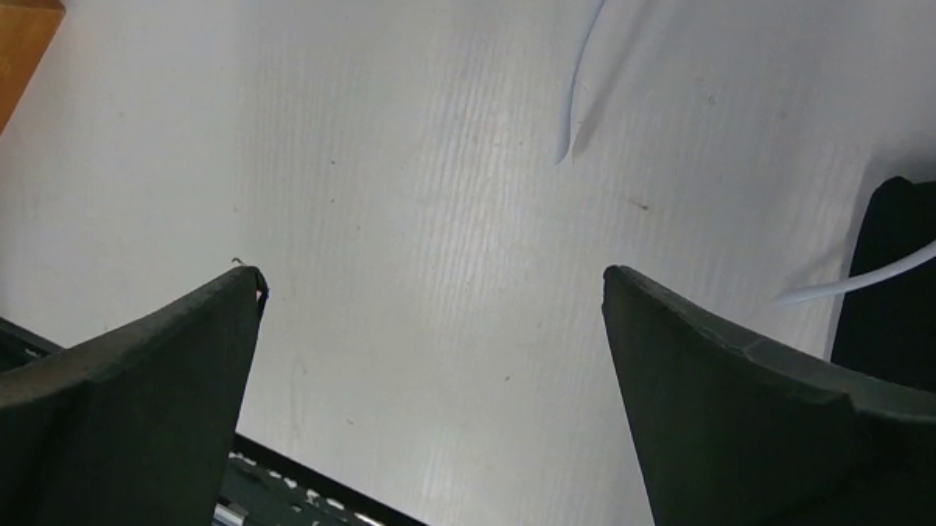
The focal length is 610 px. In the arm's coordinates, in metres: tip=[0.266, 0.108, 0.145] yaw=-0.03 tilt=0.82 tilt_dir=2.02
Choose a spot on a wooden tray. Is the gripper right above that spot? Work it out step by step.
Wooden tray: pixel (0, 13)
Going straight down, the gripper lands at: (566, 196)
Gap right in the image ~ -0.331 m
Gap up in the image ~ 0.091 m
Image right, in the arm's axes = (cos(yaw), sin(yaw)) = (cos(-0.03), sin(-0.03)) = (1.000, -0.030)
Image up, in the arm's axes = (-sin(yaw), cos(yaw)) = (0.030, 1.000)
Move = gap right * image right + gap up * image up = -0.331 * (1.000, -0.030) + 0.091 * (0.030, 1.000) = (-0.328, 0.101) m
New position = tip + move = (0.266, 0.108) + (-0.328, 0.101) = (-0.062, 0.209) m
Length of the move = sqrt((-0.328)**2 + 0.101**2) = 0.343 m
Lined up (within 0.02 m)? 0.343 >= 0.02, so no
